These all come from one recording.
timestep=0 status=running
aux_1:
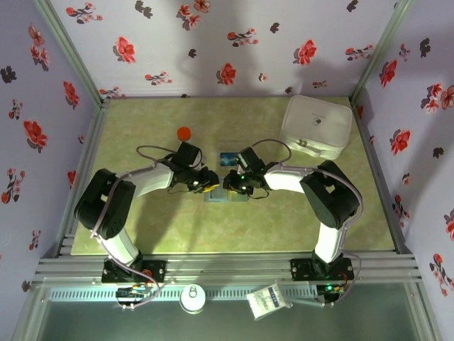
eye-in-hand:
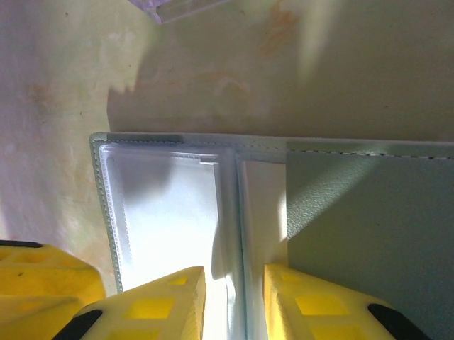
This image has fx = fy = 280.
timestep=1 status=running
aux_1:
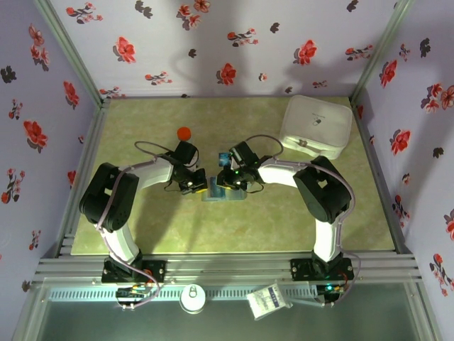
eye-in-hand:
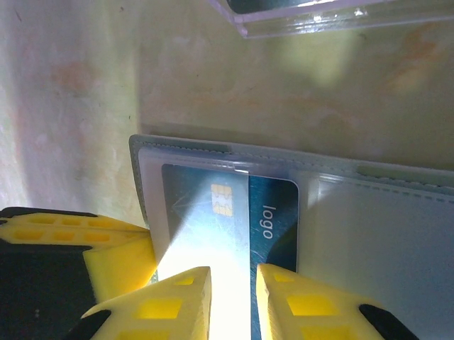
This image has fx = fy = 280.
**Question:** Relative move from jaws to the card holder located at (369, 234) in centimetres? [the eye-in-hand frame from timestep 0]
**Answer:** It's 3.3 centimeters right, 3.0 centimeters up and 1.4 centimeters back.

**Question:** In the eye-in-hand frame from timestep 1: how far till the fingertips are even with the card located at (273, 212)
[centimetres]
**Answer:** Approximately 0.5 centimeters.

